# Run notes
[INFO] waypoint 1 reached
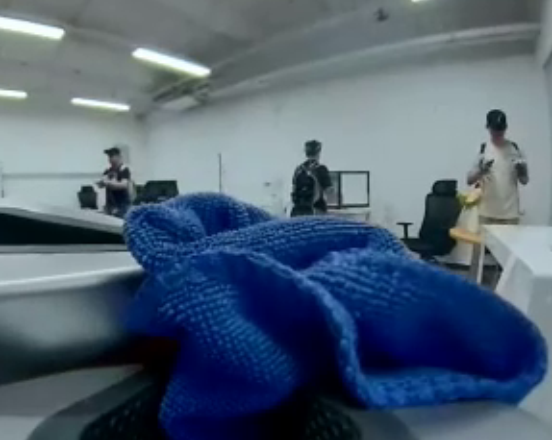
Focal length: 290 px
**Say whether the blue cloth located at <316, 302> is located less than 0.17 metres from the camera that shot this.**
Yes.

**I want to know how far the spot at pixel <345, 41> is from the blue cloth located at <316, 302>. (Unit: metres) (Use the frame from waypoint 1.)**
They're about 4.10 metres apart.

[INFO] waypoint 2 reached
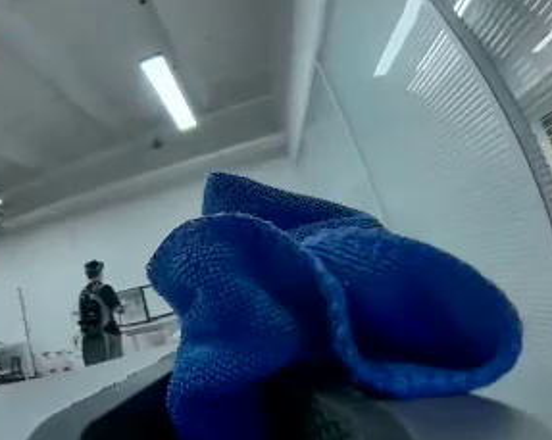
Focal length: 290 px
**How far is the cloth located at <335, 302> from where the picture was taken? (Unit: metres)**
About 0.08 metres.

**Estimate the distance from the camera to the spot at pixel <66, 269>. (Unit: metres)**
The spot at pixel <66, 269> sits about 3.71 metres away.

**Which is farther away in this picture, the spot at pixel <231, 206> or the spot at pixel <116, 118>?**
The spot at pixel <116, 118>, it's more distant.

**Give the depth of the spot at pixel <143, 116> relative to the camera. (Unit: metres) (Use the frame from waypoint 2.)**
Close to 3.64 metres.

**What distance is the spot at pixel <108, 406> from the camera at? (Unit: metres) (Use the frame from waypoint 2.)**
The depth is 0.06 metres.

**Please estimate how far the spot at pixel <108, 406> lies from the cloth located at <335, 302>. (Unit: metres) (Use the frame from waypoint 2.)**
Close to 0.06 metres.

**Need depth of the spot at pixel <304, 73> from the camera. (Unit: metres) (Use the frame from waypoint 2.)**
That's 2.33 metres.

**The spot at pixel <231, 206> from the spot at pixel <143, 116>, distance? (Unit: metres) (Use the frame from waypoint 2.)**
My estimate is 4.22 metres.

